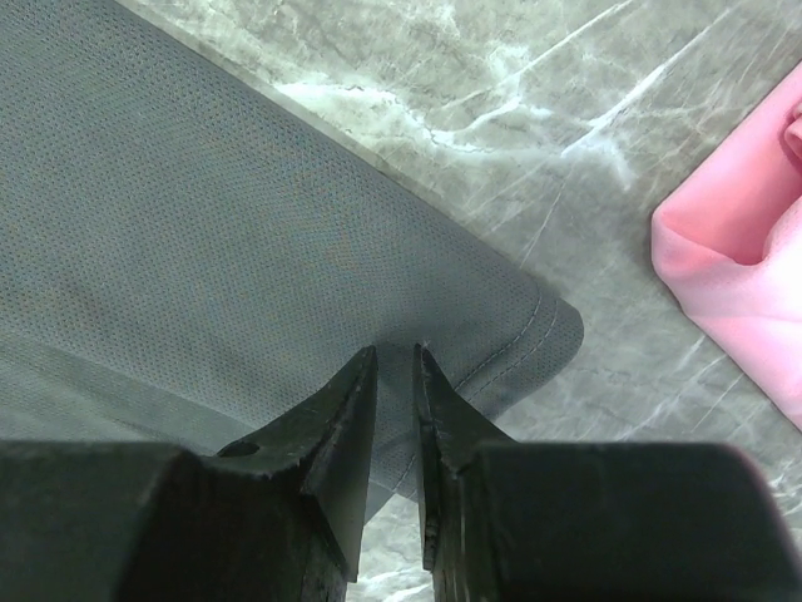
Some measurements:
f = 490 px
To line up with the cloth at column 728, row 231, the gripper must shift right.
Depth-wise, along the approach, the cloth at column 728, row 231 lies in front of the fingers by 26 millimetres.
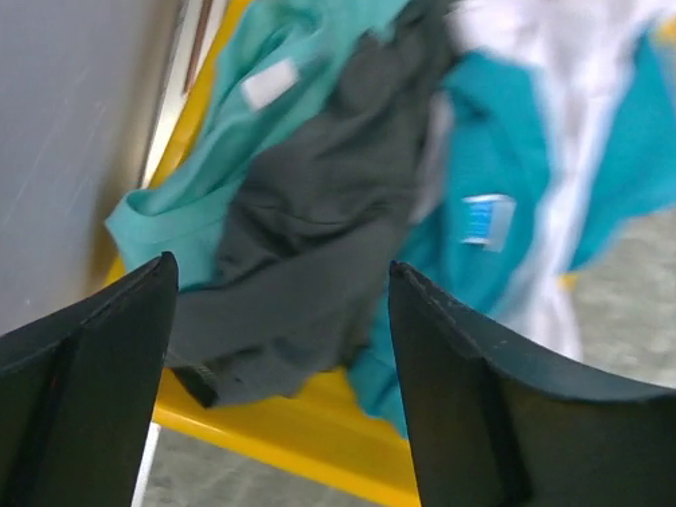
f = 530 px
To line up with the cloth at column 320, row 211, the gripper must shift right.
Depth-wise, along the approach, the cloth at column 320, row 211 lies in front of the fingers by 76 millimetres.
